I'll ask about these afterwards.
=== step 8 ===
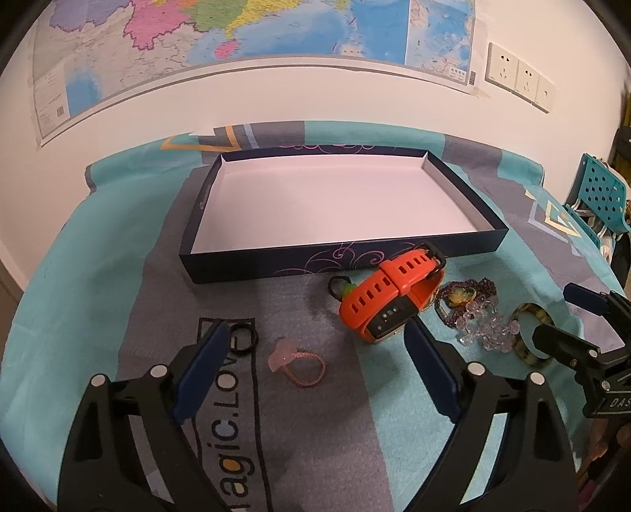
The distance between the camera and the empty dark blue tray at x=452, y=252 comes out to 197mm.
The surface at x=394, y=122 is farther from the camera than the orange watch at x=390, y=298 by 245mm.
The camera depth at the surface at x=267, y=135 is 336mm.
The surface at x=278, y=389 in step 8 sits 124mm from the camera.
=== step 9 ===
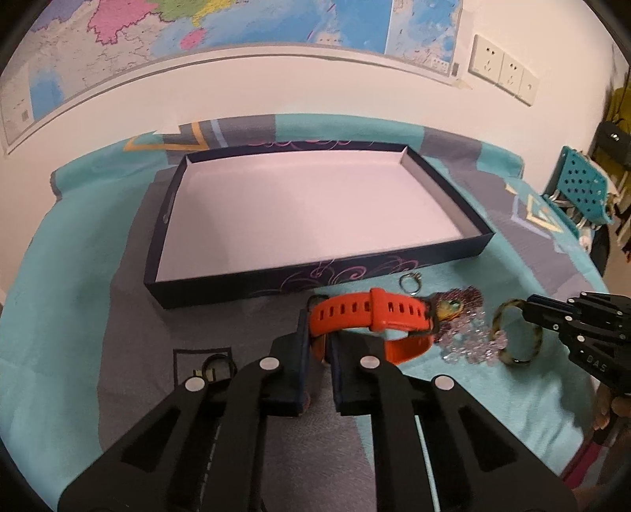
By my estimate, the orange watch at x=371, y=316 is 93mm from the camera.
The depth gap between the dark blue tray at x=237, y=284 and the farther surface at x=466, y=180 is 177mm.
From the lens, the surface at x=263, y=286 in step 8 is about 176mm away.
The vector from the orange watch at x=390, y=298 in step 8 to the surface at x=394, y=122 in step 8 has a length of 363mm.
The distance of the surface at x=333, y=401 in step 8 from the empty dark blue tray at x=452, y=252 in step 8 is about 163mm.
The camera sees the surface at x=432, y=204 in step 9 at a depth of 265mm.
